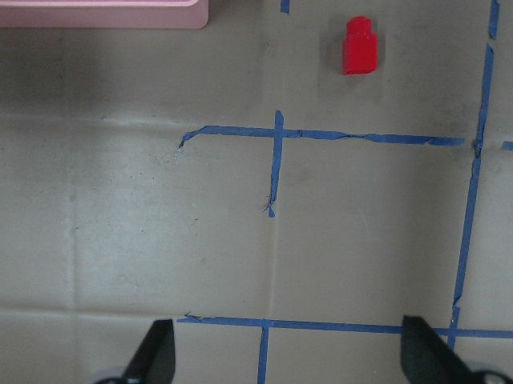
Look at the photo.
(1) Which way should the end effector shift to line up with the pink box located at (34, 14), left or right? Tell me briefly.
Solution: Relative to the end effector, the pink box located at (34, 14) falls on the left.
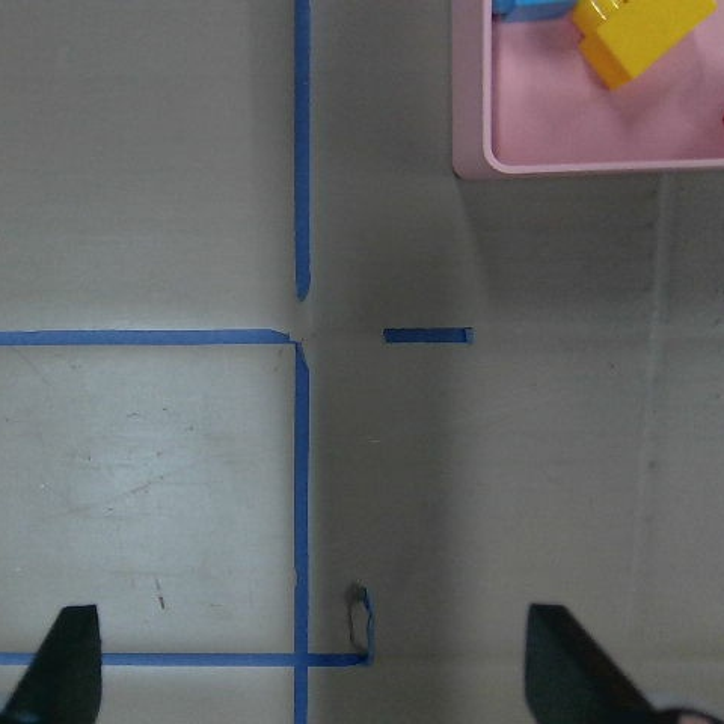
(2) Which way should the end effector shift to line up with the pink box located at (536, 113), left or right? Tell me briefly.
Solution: Relative to the end effector, the pink box located at (536, 113) falls on the right.
